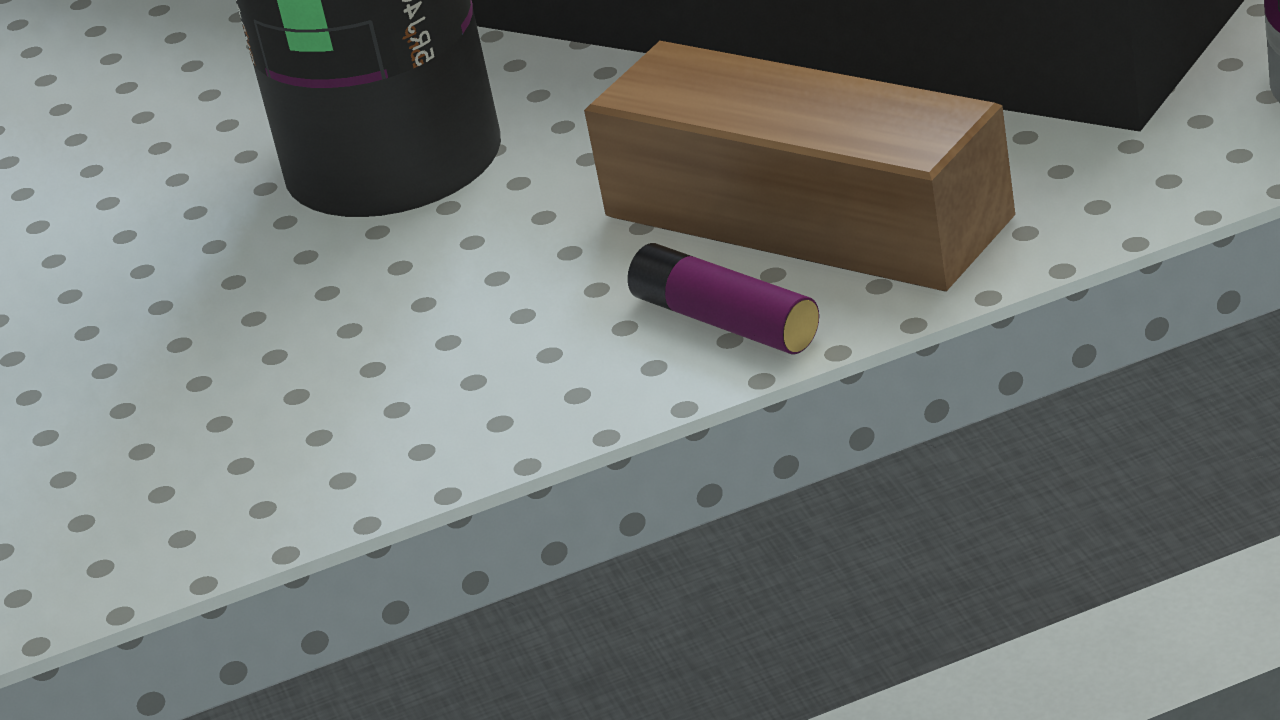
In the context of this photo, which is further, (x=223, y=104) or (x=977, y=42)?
(x=223, y=104)

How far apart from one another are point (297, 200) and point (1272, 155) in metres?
0.257

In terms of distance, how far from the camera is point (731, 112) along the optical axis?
2.682ft

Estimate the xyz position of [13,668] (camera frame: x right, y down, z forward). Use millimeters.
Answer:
(-140, 69, 740)

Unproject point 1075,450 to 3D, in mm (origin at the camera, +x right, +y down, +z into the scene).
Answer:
(267, 55, 2024)

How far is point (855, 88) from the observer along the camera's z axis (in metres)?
0.817

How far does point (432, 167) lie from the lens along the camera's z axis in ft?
2.846

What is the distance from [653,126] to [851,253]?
0.060 metres

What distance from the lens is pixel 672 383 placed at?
78.8 centimetres

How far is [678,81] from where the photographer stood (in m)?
0.834

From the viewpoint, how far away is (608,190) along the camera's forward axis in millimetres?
845

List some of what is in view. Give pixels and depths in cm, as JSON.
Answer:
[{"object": "block", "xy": [803, 163], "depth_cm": 80.0}]

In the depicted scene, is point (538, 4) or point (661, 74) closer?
point (661, 74)

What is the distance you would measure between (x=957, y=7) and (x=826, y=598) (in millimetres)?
1121

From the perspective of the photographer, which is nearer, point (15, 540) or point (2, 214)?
point (15, 540)

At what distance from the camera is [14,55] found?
3.215 ft

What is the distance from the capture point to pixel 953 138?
79.1 centimetres

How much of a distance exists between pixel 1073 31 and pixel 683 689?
3.621 ft
